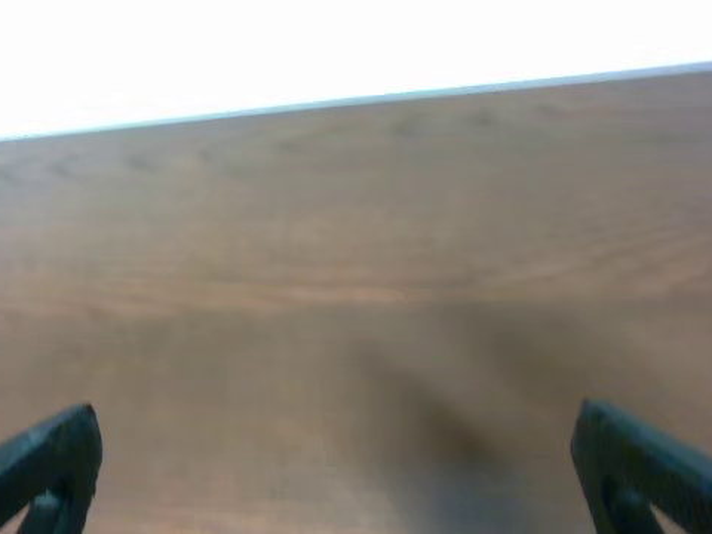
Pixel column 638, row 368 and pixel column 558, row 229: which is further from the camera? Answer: Pixel column 558, row 229.
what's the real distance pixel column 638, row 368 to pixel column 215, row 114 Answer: 55.6cm.
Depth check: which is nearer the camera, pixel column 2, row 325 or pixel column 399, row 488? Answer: Pixel column 399, row 488.
